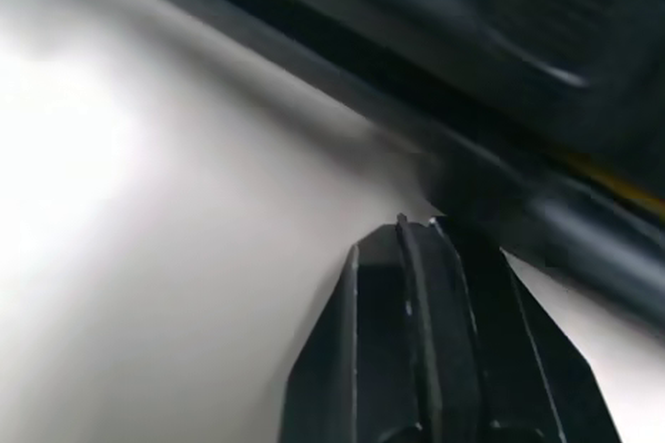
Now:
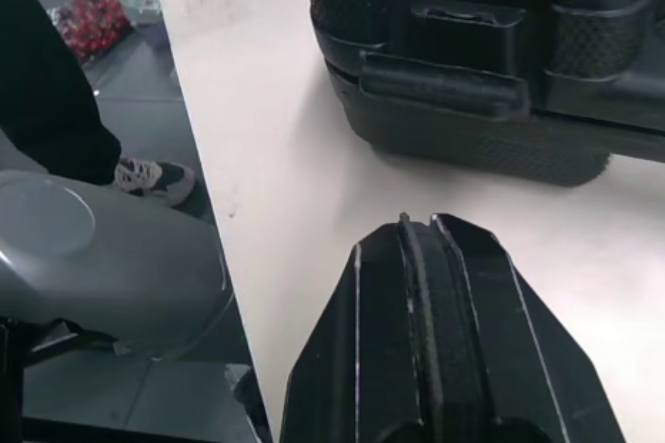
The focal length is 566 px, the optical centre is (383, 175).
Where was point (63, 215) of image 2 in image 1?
out of view
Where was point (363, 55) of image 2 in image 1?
out of view
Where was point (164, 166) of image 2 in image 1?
out of view
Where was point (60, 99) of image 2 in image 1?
out of view
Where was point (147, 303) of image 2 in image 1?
out of view
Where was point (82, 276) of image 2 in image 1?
out of view
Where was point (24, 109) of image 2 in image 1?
out of view
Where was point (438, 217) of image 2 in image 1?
on the gripper
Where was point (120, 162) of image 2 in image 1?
out of view
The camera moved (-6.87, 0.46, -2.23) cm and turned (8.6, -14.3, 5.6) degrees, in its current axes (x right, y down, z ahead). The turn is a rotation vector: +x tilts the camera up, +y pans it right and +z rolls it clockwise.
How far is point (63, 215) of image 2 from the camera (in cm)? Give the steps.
Match in image 1: out of view, so can't triangulate
Depth ≈ 31.4 cm
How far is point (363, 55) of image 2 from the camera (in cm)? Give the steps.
Match in image 1: out of view, so can't triangulate
Depth ≈ 12.5 cm
